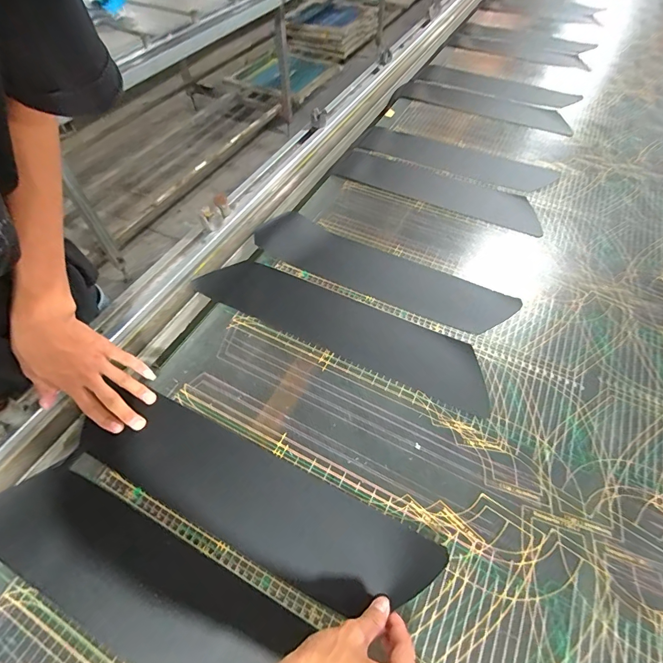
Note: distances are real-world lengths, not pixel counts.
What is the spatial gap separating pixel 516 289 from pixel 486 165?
365mm

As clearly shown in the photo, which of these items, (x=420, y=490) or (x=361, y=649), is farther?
(x=420, y=490)

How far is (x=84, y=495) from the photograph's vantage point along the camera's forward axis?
440 mm

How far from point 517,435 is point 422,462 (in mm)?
129

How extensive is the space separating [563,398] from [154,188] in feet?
6.91

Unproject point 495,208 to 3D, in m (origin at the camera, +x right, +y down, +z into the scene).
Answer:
(0.318, -0.239, 0.723)

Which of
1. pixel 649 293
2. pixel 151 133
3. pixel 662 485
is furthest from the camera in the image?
pixel 151 133

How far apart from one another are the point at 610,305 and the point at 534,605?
0.43 metres

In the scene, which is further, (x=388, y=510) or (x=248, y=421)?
(x=248, y=421)

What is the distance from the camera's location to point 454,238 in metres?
0.68

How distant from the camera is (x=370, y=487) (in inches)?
17.47

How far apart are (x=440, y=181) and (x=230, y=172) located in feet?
4.87

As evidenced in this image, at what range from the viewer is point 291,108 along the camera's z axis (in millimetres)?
2045

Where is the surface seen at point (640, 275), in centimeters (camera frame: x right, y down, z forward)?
(49.6, -9.0, 60.1)

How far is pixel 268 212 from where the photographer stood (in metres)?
0.72

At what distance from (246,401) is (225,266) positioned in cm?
26.3

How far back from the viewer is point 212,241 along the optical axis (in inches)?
25.69

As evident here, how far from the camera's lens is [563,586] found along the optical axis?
15.25 inches

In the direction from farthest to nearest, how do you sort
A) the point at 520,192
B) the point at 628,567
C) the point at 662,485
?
1. the point at 520,192
2. the point at 662,485
3. the point at 628,567

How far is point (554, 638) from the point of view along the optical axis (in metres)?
0.37

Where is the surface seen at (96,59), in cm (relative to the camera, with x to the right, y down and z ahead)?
(-18.9, -21.8, 29.7)

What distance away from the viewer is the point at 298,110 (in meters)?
2.09

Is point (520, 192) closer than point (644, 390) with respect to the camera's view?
No
